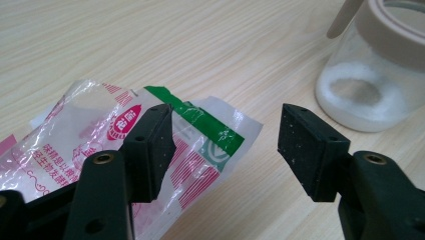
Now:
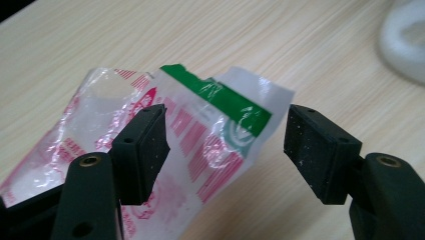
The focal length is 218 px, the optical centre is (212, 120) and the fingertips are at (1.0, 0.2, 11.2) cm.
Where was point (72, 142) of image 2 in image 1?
[51, 148]
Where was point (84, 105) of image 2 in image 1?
[67, 113]
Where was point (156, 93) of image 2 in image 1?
[141, 110]
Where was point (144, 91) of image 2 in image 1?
[128, 106]
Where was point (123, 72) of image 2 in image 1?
[110, 87]
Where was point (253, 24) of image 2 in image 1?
[222, 58]
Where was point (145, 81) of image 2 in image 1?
[128, 97]
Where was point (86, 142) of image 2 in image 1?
[65, 149]
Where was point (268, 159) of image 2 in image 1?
[230, 176]
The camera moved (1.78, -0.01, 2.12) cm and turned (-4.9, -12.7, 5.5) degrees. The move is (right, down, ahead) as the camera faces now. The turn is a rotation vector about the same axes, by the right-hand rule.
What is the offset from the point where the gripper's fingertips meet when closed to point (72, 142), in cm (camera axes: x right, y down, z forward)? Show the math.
Same point in image 1: (51, 148)
Lens distortion: small
Without the rotation = (51, 148) rotated by (4.9, 12.7, -5.5) degrees = (119, 138)
Shift in x = 119 - 72 = 47 px
Pixels from centre = 119 - 212 = -93 px
Depth = (focal length · move right - pixels from centre · move ahead) / shift = (218 · 1.78 - (-93) · 2.12) / 47 = (388.04 - (-197.16)) / 47 = 585.2 / 47 = 12.5 cm
Right of the camera = (x - centre x) · depth / focal length = (72 - 212) · 12.5 / 218 = -8.0 cm
Down from the camera = (y - centre y) · depth / focal length = (142 - 120) · 12.5 / 218 = 1.3 cm
From the fingertips = (right, down, depth) - fingertips = (-8.0, 1.3, 12.5) - (1.0, 0.2, 11.2) = (-9.0, 1.1, 1.3) cm
Between the fingers? no
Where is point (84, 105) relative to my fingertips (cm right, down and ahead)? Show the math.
Same point in image 1: (67, 113)
Lens distortion: small
Without the rotation = (67, 113) rotated by (4.9, 12.7, -5.5) degrees = (127, 106)
Shift in x = 127 - 84 = 43 px
Pixels from centre = 127 - 212 = -85 px
Depth = (focal length · move right - pixels from centre · move ahead) / shift = (218 · 1.78 - (-85) · 2.12) / 43 = (388.04 - (-180.2)) / 43 = 568.24 / 43 = 13.2 cm
Right of the camera = (x - centre x) · depth / focal length = (84 - 212) · 13.2 / 218 = -7.8 cm
Down from the camera = (y - centre y) · depth / focal length = (105 - 120) · 13.2 / 218 = -0.9 cm
From the fingertips = (right, down, depth) - fingertips = (-7.8, -0.9, 13.2) - (1.0, 0.2, 11.2) = (-8.8, -1.1, 2.0) cm
Between the fingers? no
